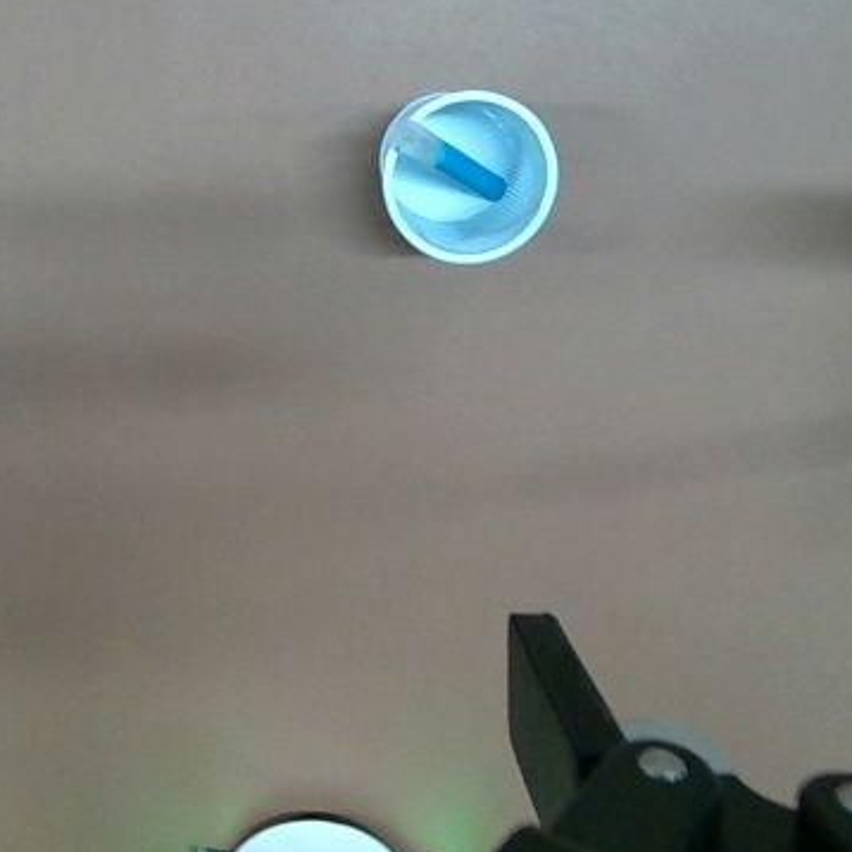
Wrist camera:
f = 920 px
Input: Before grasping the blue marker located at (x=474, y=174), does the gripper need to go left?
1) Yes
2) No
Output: 2) No
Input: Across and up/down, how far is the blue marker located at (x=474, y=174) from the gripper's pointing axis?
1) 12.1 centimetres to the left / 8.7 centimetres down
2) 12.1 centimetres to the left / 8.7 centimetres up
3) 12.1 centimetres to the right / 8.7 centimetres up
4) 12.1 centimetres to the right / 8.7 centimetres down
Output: 3) 12.1 centimetres to the right / 8.7 centimetres up
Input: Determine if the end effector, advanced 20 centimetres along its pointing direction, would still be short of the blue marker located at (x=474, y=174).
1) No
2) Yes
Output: 2) Yes
